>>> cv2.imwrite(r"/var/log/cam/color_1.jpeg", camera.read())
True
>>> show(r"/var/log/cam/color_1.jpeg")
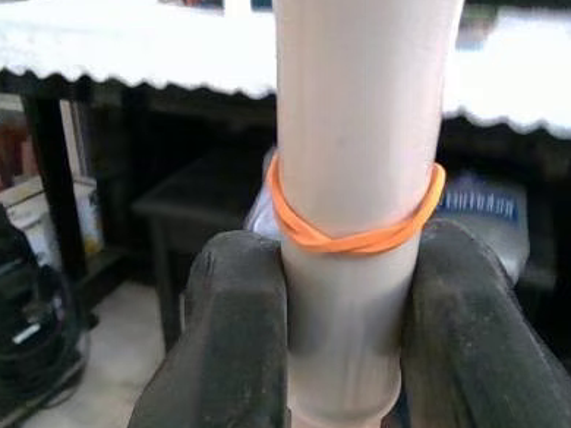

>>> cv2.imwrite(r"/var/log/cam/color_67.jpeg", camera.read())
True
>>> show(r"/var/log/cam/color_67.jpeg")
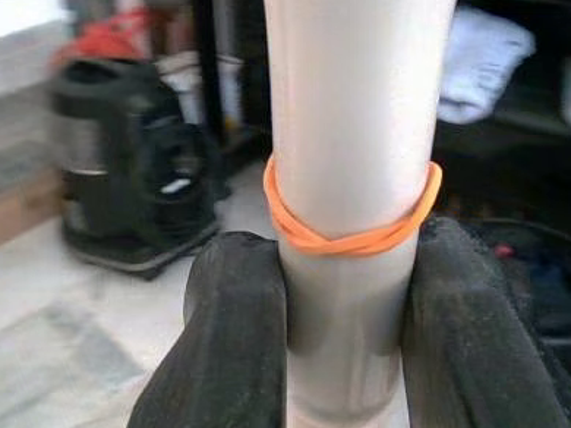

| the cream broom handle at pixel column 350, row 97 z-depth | 0.065 meters. |
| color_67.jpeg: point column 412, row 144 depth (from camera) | 0.069 meters. |
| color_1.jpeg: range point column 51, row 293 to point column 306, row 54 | 1.180 meters. |
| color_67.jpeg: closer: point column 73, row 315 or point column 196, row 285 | Point column 196, row 285. |
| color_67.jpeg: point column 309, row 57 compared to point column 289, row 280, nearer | Point column 309, row 57. |
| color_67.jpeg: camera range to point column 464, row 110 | 0.913 meters. |
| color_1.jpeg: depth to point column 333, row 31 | 0.063 meters. |
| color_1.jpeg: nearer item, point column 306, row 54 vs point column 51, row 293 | Point column 306, row 54. |
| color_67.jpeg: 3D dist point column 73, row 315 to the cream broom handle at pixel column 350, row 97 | 1.235 meters. |
